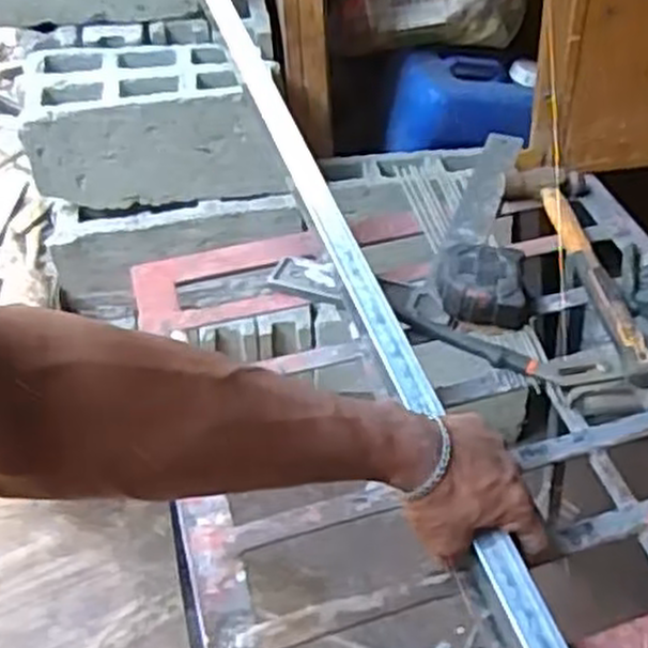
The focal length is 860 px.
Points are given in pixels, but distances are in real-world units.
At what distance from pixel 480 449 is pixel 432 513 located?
0.055 meters

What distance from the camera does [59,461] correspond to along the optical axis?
411 mm

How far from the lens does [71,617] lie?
1.567 m

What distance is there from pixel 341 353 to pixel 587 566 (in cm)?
91.5

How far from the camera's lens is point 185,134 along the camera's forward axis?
133.1cm

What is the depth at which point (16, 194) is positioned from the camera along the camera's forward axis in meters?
2.506

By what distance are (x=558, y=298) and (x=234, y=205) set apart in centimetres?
70.7

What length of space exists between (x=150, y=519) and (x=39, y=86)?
86.2cm

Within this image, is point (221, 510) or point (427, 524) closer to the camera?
point (427, 524)

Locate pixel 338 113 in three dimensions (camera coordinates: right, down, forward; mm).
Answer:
(30, -439, 1778)

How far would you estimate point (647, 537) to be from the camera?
65.9cm

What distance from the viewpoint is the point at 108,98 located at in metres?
1.301

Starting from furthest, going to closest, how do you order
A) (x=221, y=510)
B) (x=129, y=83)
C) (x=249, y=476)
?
(x=129, y=83), (x=221, y=510), (x=249, y=476)

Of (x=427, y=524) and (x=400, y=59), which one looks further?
(x=400, y=59)

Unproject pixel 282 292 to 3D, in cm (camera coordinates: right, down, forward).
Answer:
(-4.1, -3.2, 86.3)

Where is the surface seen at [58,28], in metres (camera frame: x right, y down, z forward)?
(-0.432, -0.483, 1.418)

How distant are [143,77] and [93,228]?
0.848ft

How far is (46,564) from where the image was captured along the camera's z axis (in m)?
1.659

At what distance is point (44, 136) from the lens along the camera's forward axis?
51.91 inches

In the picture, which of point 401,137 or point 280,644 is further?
point 401,137

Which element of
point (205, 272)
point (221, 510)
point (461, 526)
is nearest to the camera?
point (461, 526)

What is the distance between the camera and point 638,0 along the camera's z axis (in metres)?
1.477

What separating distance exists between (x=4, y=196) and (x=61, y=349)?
226.1cm
